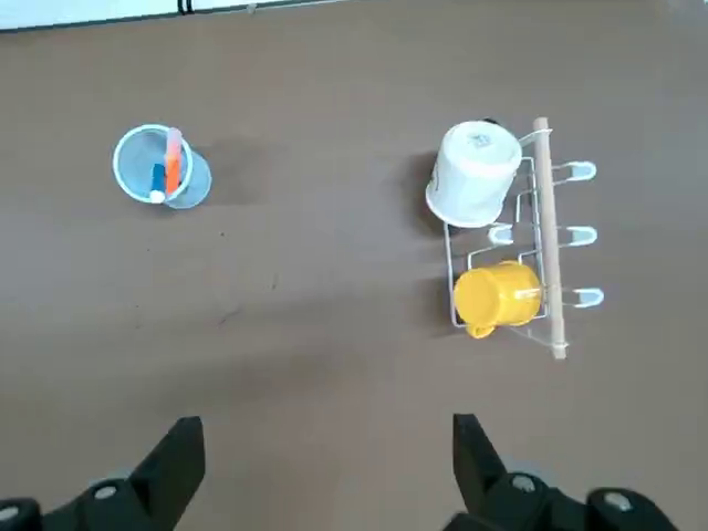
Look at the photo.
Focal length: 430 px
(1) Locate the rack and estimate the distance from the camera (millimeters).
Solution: x=520, y=242, 612 millimetres
